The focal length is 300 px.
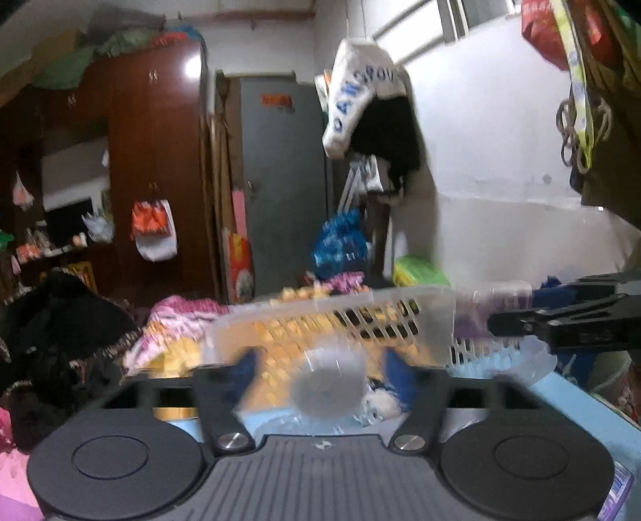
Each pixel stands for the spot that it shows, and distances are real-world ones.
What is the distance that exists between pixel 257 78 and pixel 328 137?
1.701 meters

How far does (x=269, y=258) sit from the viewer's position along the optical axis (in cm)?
261.0

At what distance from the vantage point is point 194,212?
205.5 centimetres

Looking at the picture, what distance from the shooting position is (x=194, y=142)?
1891 millimetres

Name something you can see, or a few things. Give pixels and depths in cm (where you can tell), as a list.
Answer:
- translucent slotted plastic basket (341,317): 31.8 cm
- clear round plastic container (331,385)
- brown wardrobe (156,160): 184.5 cm

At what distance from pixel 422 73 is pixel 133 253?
225.1cm

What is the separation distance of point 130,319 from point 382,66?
1615 millimetres

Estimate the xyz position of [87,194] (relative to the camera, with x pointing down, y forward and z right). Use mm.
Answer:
(-852, 2068, -2176)

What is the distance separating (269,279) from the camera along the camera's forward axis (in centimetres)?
266.0

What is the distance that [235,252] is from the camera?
7.863ft

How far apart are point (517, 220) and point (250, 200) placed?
6.862ft

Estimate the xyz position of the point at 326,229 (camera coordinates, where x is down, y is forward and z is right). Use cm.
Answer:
(-32.9, 173.3, 3.1)

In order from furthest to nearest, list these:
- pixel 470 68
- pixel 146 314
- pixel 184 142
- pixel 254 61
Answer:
pixel 254 61
pixel 184 142
pixel 146 314
pixel 470 68

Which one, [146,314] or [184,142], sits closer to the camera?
[146,314]

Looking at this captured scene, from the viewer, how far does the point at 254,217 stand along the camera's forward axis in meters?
2.471

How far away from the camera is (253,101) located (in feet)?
7.059

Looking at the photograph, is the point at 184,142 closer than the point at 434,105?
No

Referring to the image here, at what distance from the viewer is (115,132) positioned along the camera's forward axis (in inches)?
65.09
